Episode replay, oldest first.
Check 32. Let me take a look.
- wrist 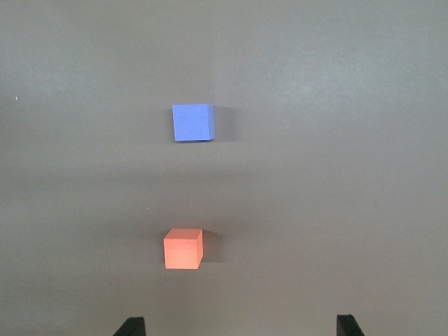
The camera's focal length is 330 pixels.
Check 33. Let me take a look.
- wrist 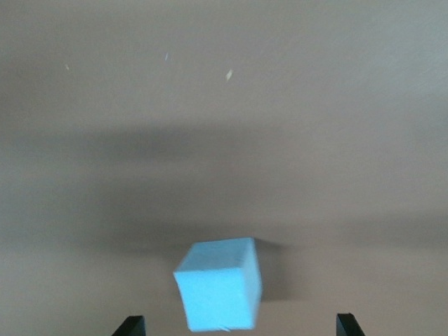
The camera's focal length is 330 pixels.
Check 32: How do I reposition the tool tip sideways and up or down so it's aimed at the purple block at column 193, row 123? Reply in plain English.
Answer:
The end effector points straight at the purple block at column 193, row 123 after shifting 103 mm to the left and 149 mm up.
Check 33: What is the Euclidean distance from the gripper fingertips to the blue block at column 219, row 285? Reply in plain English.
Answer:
The gap between the jaw tips and the blue block at column 219, row 285 is about 96 mm.
